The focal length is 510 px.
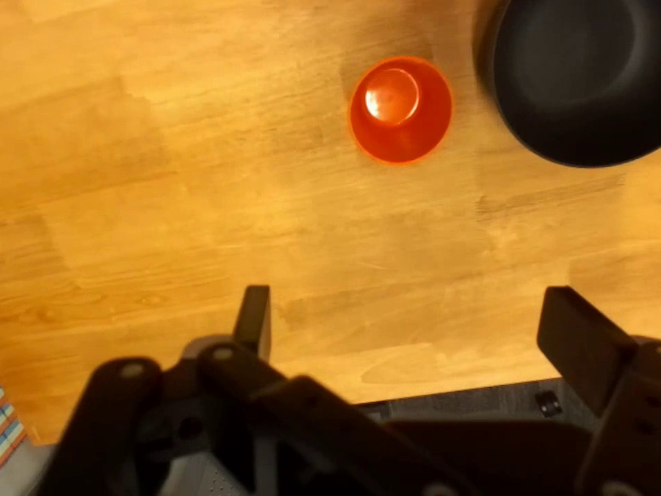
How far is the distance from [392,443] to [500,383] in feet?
1.745

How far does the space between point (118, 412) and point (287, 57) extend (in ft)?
1.293

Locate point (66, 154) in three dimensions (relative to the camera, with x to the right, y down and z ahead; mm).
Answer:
(-255, -90, 480)

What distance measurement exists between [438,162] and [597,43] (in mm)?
154

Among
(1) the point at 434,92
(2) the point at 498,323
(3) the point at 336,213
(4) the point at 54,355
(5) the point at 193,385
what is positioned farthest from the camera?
(4) the point at 54,355

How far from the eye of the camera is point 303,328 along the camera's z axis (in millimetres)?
549

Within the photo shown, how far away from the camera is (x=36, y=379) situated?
0.602 meters

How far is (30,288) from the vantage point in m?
0.547

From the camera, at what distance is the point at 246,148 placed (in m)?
0.468

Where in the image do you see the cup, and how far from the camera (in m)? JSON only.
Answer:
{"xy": [401, 140], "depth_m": 0.425}

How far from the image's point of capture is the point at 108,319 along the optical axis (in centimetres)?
55.7

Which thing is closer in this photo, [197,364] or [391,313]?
[197,364]

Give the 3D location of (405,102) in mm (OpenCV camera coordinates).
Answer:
(66, -127, 445)

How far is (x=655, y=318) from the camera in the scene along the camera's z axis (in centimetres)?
52.7

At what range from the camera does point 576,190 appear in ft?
1.556

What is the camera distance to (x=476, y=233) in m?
0.495

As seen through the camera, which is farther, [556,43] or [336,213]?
[336,213]

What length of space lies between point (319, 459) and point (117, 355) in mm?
562
